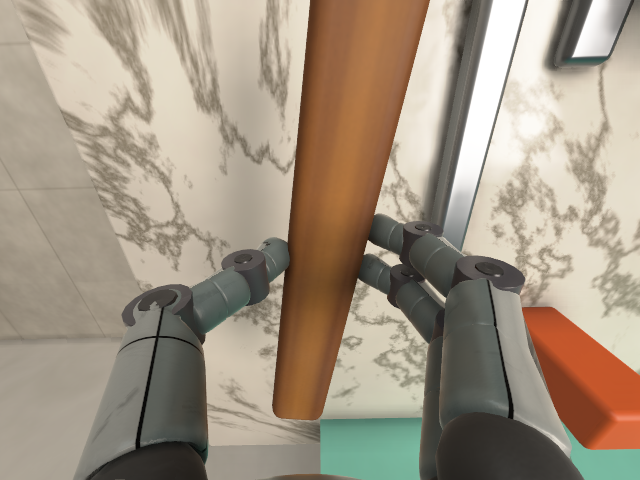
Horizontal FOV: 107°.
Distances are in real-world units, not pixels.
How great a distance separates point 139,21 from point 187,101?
0.053 metres

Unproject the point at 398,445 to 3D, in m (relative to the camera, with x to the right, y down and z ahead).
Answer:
(0.115, 0.302, 0.352)

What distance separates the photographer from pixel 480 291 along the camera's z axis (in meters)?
0.062

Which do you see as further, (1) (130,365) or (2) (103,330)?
(2) (103,330)

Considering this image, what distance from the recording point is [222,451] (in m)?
1.021

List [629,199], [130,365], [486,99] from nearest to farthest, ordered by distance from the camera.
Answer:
[130,365], [486,99], [629,199]

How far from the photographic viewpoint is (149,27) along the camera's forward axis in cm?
16.9

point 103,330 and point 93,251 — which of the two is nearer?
point 93,251

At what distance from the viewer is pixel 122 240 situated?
243 mm

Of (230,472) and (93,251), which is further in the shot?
(93,251)

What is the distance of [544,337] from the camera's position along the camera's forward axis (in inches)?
9.43

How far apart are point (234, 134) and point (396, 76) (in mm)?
155

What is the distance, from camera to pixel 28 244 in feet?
4.218

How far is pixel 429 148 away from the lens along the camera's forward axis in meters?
0.205

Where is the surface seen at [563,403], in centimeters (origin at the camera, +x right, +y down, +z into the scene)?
(21.5, 14.5, 21.2)

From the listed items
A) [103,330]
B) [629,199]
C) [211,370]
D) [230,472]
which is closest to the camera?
[629,199]

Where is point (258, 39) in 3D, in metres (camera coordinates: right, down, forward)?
(-0.044, -0.144, 0.172)

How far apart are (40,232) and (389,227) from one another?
1.885 metres

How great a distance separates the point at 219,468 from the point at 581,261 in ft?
4.403

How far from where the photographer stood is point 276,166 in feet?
0.692

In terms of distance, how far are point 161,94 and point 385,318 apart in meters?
0.309

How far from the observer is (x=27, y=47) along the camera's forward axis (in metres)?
0.913

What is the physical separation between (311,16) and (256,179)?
0.148m
